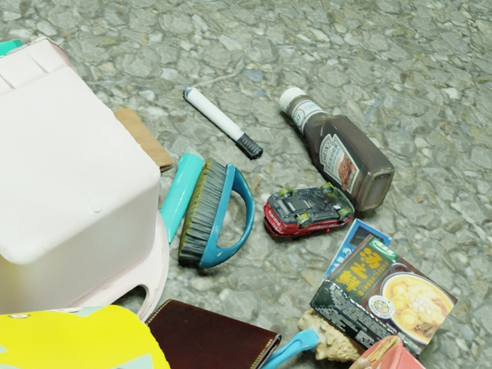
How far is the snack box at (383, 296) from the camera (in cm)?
80.0
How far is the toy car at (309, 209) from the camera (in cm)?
90.8
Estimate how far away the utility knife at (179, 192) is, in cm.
88.0
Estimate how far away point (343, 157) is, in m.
0.955
